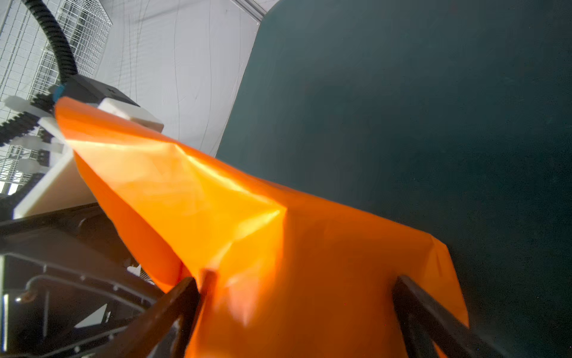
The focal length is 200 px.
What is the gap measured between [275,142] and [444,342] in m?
0.325

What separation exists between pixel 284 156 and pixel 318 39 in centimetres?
20.2

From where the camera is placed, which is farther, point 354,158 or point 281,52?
point 281,52

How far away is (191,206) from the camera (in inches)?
3.32

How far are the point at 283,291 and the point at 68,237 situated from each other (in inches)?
4.94

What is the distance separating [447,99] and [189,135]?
64.1 cm

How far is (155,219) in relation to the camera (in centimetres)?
8.7

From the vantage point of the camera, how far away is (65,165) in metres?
0.105

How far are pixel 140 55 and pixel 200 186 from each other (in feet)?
2.152

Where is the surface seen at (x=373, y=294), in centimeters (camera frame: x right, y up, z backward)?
(3.6, -4.7, -8.5)

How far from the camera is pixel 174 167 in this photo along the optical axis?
0.083 meters

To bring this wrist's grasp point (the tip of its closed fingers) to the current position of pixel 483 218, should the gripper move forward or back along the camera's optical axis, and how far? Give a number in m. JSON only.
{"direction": "forward", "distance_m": 0.030}

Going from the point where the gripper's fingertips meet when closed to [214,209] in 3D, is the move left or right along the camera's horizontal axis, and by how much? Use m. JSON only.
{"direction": "left", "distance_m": 0.032}

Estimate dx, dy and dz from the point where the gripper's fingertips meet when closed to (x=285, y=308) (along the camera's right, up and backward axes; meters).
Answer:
(-0.002, 0.003, 0.018)

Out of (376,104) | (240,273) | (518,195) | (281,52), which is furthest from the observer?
(281,52)

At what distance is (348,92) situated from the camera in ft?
0.828

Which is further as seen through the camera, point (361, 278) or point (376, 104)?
point (376, 104)

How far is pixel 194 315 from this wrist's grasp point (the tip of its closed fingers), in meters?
0.047

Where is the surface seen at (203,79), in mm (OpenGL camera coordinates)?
(-268, 279, -625)

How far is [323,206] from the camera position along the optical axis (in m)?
0.085

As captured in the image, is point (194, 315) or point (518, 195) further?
point (518, 195)

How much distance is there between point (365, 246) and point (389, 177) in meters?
0.114

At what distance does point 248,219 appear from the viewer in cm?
8.1

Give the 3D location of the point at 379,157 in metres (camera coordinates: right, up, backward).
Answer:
(0.087, 0.015, -0.193)

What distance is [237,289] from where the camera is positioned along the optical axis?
0.077 m

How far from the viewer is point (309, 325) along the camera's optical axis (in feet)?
0.257

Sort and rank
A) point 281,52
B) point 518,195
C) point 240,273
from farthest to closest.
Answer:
point 281,52 → point 518,195 → point 240,273
